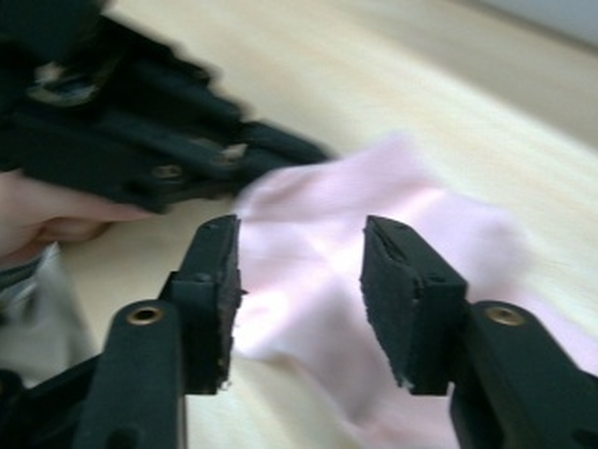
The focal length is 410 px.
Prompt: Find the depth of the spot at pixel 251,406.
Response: about 5.9 in

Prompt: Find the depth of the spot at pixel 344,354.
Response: about 5.6 in

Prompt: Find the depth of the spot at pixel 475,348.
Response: about 2.6 in

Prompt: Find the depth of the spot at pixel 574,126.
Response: about 6.8 in

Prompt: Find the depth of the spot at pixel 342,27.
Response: about 9.4 in

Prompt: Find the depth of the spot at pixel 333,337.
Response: about 5.6 in

